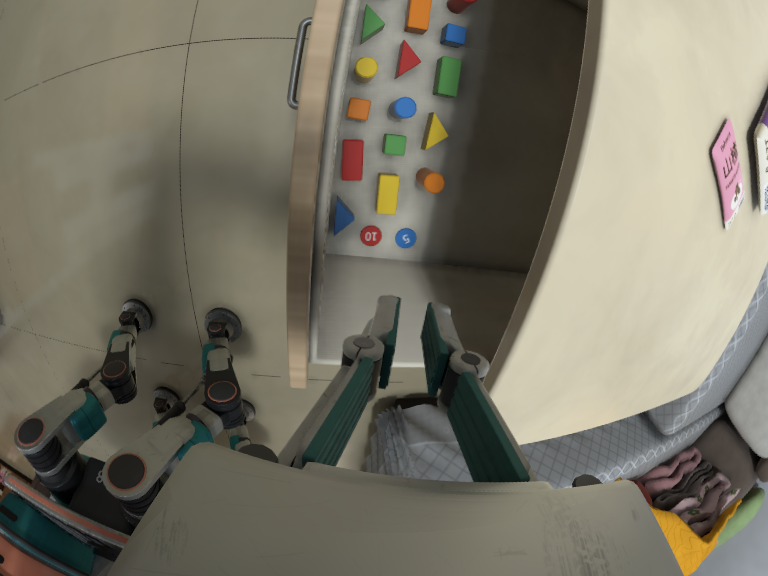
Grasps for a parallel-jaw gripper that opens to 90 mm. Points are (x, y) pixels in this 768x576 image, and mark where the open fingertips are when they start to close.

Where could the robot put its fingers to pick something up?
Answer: [[433, 33], [466, 42]]

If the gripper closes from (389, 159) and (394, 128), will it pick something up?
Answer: Yes

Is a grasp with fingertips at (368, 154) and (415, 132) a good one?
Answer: Yes

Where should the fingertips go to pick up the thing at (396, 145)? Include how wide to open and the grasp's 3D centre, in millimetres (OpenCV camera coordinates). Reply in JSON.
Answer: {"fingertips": [[375, 143], [410, 145]], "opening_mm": 52, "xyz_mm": [13, -211, 426]}

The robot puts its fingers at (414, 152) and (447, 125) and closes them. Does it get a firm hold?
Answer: Yes

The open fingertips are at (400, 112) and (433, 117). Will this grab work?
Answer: No

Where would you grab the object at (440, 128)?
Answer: [[418, 128], [449, 136]]

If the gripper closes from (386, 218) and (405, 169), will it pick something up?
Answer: No

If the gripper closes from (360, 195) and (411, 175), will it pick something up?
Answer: No

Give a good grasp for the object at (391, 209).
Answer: [[368, 190], [402, 192]]

